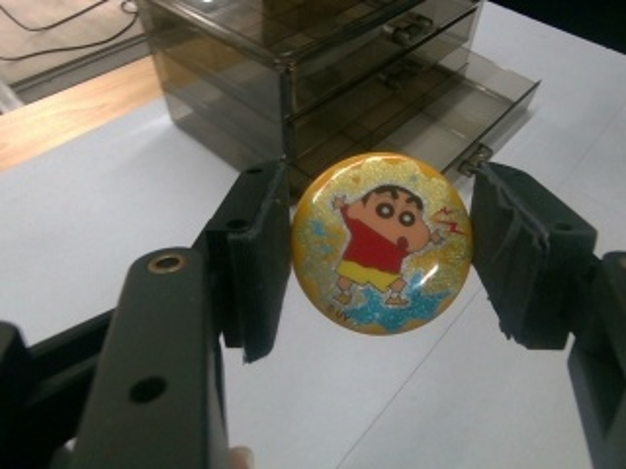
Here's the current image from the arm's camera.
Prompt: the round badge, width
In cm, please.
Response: 4.0

